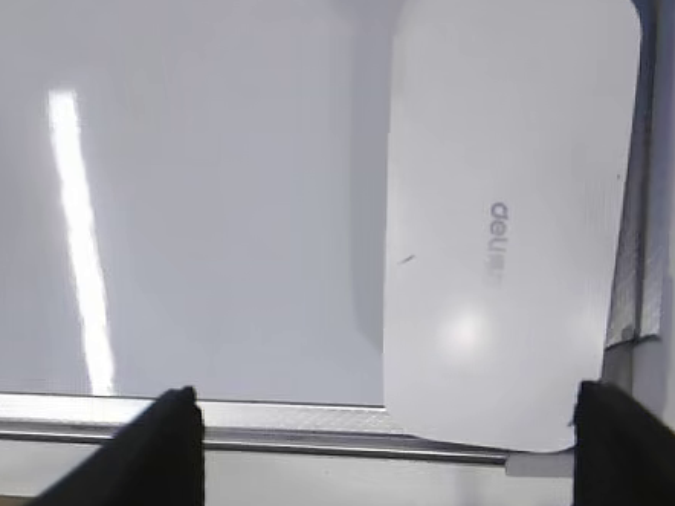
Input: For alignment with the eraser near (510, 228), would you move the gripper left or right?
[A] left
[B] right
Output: B
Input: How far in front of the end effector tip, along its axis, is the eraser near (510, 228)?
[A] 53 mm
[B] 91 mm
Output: B
